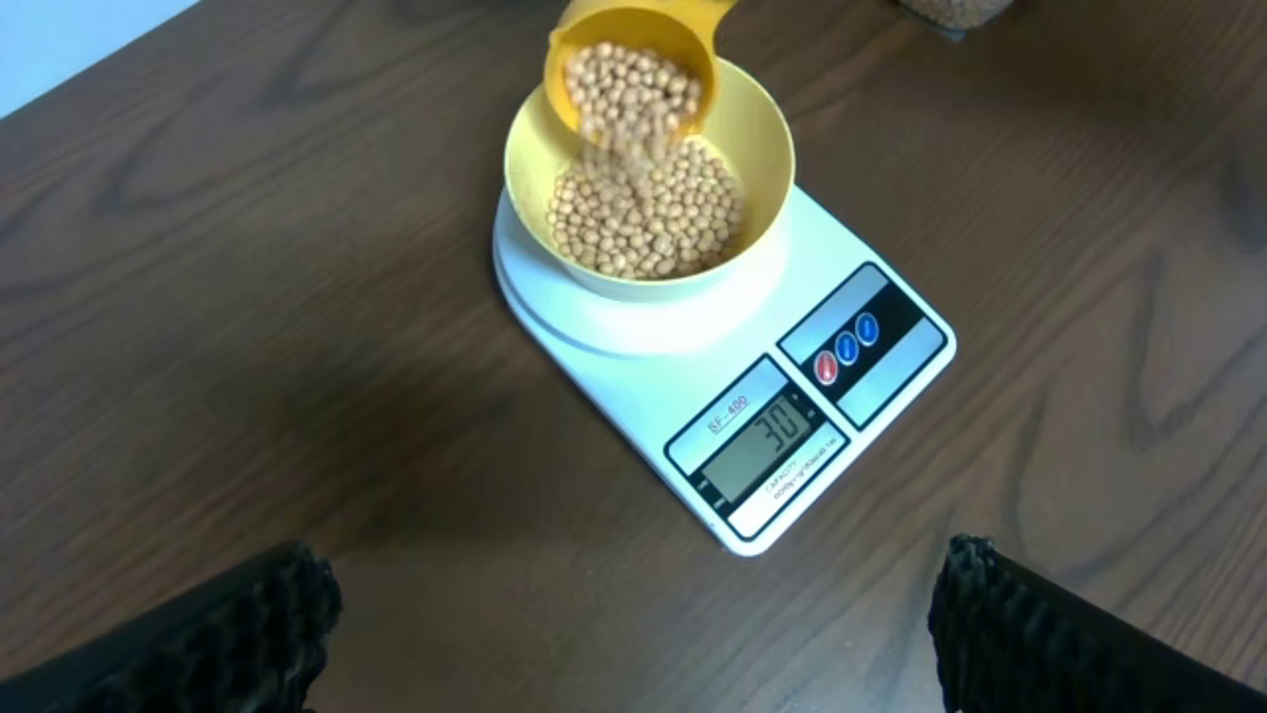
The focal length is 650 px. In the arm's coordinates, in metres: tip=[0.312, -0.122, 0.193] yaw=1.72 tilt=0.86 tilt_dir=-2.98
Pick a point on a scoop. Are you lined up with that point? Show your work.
Scoop: pixel (654, 32)
Going straight down, the gripper lands at: (642, 616)
Error right in the picture ≈ 0.004 m
Error up in the picture ≈ 0.200 m
Picture right, in the arm's axes = (cos(yaw), sin(yaw)) = (cos(1.72), sin(1.72)) = (-0.149, 0.989)
Picture up, in the arm's axes = (-sin(yaw), cos(yaw)) = (-0.989, -0.149)
Move = error right × picture right + error up × picture up = 0.004 × (-0.149, 0.989) + 0.200 × (-0.989, -0.149) = (-0.198, -0.026) m
Target = tip + move = (0.312, -0.122) + (-0.198, -0.026) = (0.114, -0.148) m
Length of the move = √((-0.198)² + (-0.026)²) = 0.200 m
Lined up (within 0.02 m)? 0.200 ≥ 0.02, so no
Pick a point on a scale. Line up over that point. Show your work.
Scale: pixel (755, 377)
Going straight down, the gripper lands at: (642, 616)
Error right in the picture ≈ 0.051 m
Error up in the picture ≈ 0.101 m
Picture right, in the arm's axes = (cos(yaw), sin(yaw)) = (cos(1.72), sin(1.72)) = (-0.149, 0.989)
Picture up, in the arm's axes = (-sin(yaw), cos(yaw)) = (-0.989, -0.149)
Move = error right × picture right + error up × picture up = 0.051 × (-0.149, 0.989) + 0.101 × (-0.989, -0.149) = (-0.107, 0.035) m
Target = tip + move = (0.312, -0.122) + (-0.107, 0.035) = (0.205, -0.087) m
Length of the move = √((-0.107)² + 0.035²) = 0.113 m
Already lined up (within 0.02 m)? 0.113 ≥ 0.02, so no
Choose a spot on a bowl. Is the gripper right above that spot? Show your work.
Bowl: pixel (745, 131)
Going straight down, the gripper lands at: (642, 616)
Error right in the picture ≈ 0.045 m
Error up in the picture ≈ 0.200 m
Picture right, in the arm's axes = (cos(yaw), sin(yaw)) = (cos(1.72), sin(1.72)) = (-0.149, 0.989)
Picture up, in the arm's axes = (-sin(yaw), cos(yaw)) = (-0.989, -0.149)
Move = error right × picture right + error up × picture up = 0.045 × (-0.149, 0.989) + 0.200 × (-0.989, -0.149) = (-0.205, 0.015) m
Target = tip + move = (0.312, -0.122) + (-0.205, 0.015) = (0.107, -0.107) m
Length of the move = √((-0.205)² + 0.015²) = 0.206 m
Lined up (within 0.02 m)? 0.206 ≥ 0.02, so no
